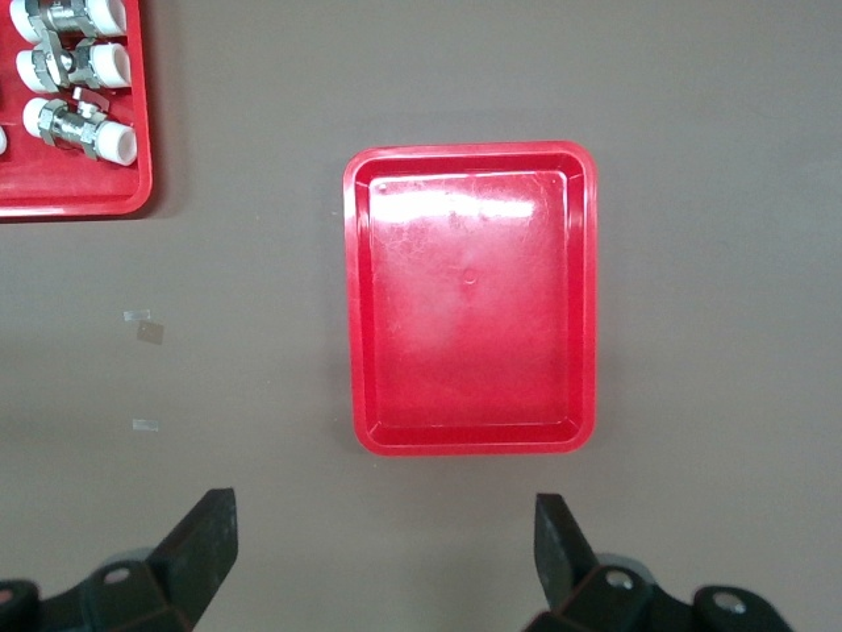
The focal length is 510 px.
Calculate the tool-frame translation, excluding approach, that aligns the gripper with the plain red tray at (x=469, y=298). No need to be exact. Slide 6 cm right and 3 cm up.
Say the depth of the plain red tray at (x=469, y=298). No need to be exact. The camera is 57 cm from the plain red tray at (x=469, y=298).
